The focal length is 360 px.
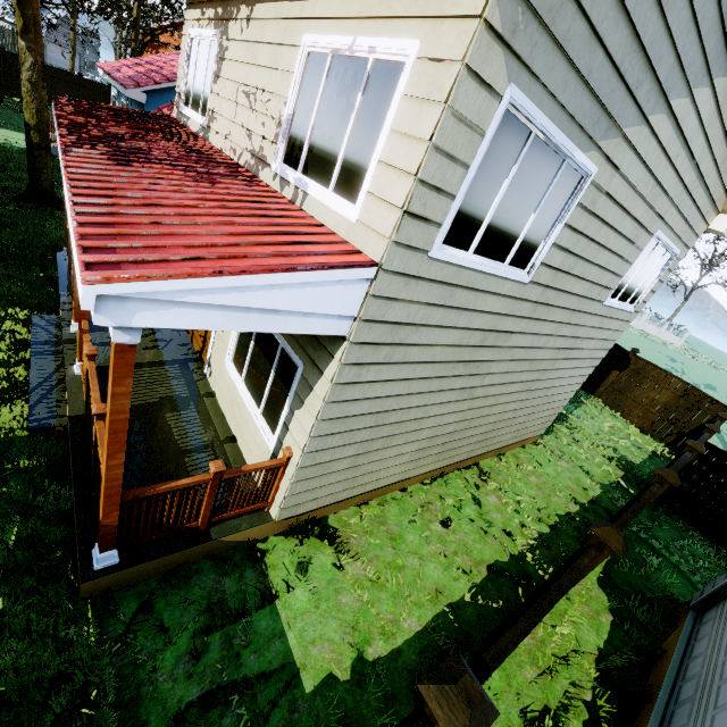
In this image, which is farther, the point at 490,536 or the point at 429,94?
the point at 490,536

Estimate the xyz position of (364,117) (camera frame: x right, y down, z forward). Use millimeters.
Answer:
(5, -2256, 3334)

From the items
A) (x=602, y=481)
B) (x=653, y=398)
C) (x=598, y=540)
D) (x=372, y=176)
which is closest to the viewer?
(x=372, y=176)

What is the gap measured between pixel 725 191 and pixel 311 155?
25.7ft

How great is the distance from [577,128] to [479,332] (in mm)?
2310

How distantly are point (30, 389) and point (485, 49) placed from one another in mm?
6738

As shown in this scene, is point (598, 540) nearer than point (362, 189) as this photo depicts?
No

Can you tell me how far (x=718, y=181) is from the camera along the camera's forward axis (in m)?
6.26

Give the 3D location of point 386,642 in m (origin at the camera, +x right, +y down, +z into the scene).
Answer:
(0.28, 3.31, 4.32)

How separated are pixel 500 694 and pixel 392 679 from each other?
140 centimetres

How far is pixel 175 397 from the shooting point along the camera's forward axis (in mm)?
5879

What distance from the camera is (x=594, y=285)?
5.97 m

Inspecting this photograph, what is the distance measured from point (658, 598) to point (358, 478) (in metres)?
6.25

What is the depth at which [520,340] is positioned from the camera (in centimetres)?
561

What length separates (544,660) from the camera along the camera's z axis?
4.87 meters

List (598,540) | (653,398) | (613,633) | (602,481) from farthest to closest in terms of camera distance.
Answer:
(653,398)
(602,481)
(613,633)
(598,540)

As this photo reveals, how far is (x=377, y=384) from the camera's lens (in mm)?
4176

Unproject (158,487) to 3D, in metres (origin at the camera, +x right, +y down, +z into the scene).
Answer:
(-1.96, 1.19, 3.47)

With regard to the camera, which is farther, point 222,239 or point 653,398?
point 653,398

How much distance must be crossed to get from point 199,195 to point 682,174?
6623mm

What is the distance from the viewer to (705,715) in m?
3.79

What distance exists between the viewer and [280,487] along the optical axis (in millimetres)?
4582

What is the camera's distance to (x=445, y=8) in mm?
2570
